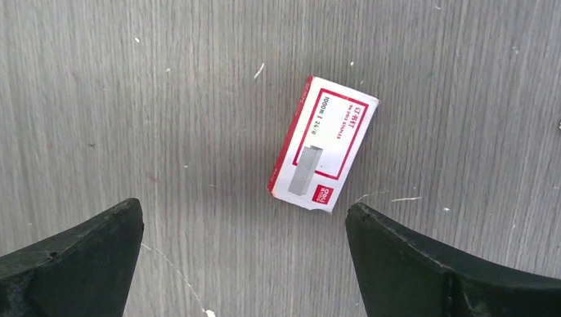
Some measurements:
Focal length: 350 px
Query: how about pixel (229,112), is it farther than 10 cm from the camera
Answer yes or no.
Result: yes
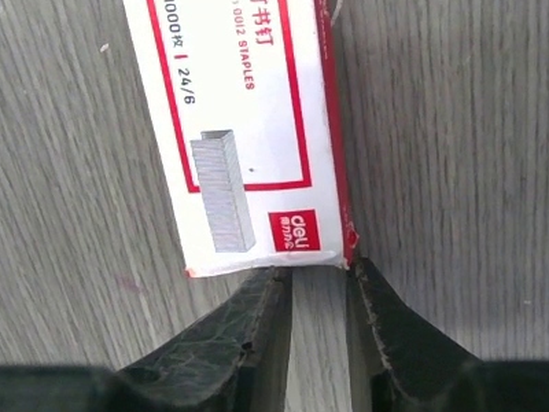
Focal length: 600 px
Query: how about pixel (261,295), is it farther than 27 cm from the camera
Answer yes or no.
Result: no
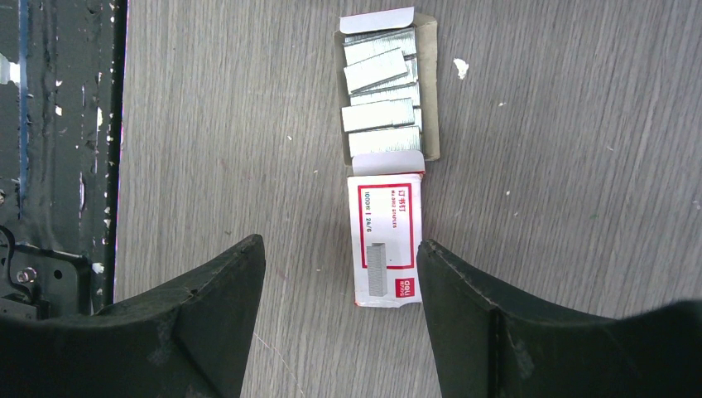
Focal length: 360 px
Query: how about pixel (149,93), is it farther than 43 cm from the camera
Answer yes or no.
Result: no
